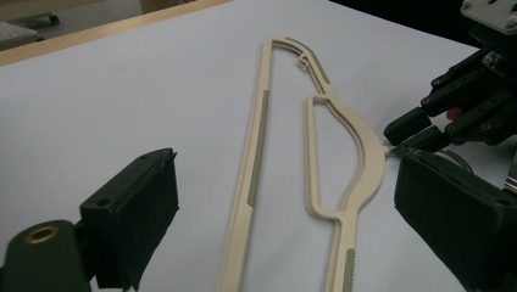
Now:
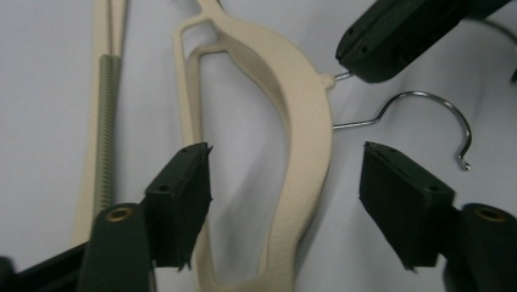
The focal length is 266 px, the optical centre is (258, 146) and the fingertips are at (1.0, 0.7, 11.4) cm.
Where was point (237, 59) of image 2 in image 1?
[341, 118]
